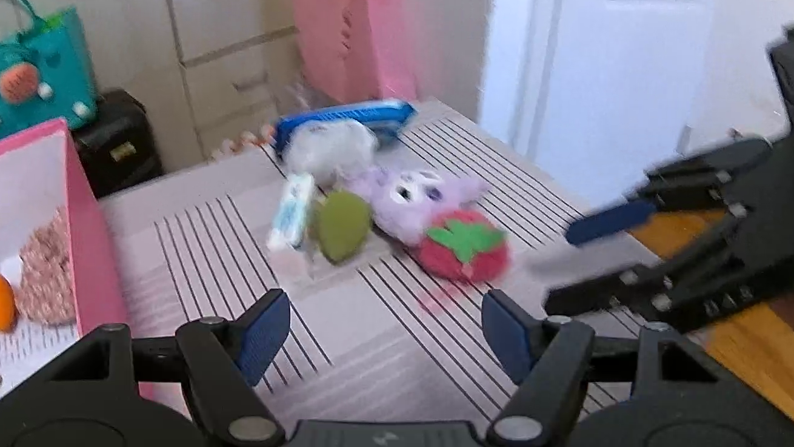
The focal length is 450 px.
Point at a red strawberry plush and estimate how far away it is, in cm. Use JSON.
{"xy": [465, 245], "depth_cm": 30.2}
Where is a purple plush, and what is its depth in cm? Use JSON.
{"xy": [419, 197], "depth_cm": 33.8}
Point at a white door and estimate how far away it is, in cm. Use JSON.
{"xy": [619, 0], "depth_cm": 74.6}
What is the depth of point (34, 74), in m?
0.608
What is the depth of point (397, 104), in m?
0.399
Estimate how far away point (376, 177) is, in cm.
36.6
